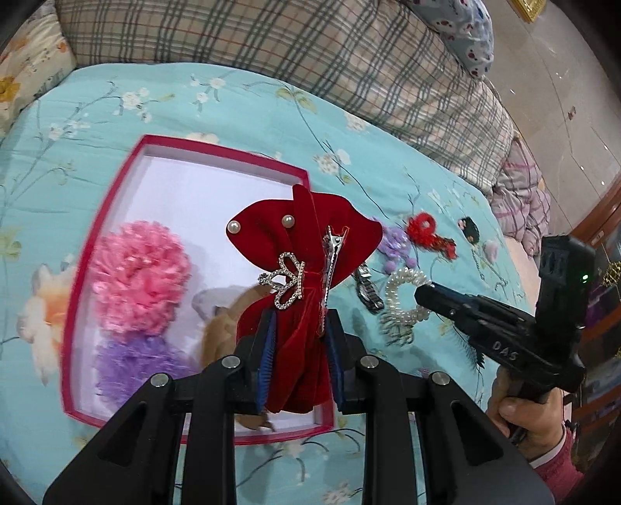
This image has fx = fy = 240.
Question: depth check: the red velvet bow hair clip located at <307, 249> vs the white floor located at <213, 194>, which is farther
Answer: The white floor

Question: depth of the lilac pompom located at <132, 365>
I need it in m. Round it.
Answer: Approximately 0.12 m

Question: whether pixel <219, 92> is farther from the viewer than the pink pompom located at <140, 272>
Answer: Yes

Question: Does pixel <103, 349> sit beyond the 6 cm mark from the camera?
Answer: Yes

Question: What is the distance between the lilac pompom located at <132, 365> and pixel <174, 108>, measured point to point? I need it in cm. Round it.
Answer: Approximately 32 cm

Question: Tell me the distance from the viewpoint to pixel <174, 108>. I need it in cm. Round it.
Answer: Approximately 26 cm

